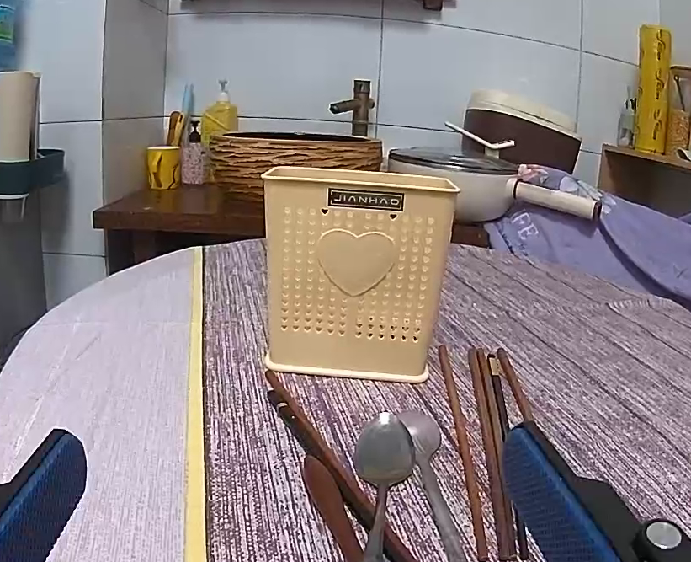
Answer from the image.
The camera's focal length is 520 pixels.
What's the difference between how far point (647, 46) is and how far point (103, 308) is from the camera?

Depth difference is 65.5 cm.

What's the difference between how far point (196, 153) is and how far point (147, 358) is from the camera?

Depth difference is 83.0 cm.

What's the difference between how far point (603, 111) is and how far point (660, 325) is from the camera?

Depth difference is 80.4 cm.

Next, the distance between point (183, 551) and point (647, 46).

Around 151.3 cm, point to point.

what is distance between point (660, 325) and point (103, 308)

Straight line: 64.3 cm.

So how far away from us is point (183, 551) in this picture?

About 22.0 cm from the camera.

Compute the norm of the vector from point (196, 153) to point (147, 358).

About 93.9 cm, straight-line.

